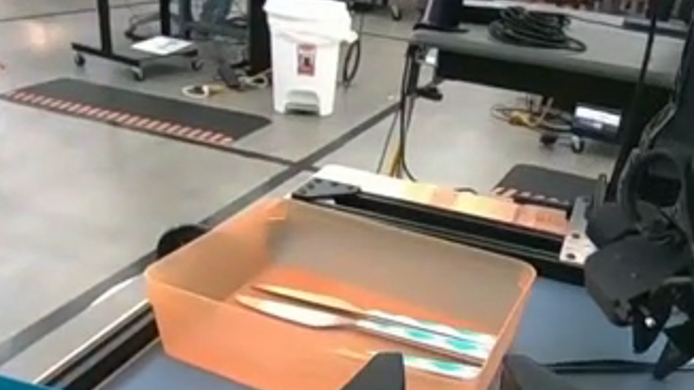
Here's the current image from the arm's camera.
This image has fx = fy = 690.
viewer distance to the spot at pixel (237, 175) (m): 3.30
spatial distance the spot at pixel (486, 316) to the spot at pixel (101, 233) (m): 2.38
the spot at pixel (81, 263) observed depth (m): 2.49
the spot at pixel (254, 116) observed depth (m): 4.16
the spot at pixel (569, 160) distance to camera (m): 3.70
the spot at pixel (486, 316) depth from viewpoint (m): 0.58
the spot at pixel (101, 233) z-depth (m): 2.70
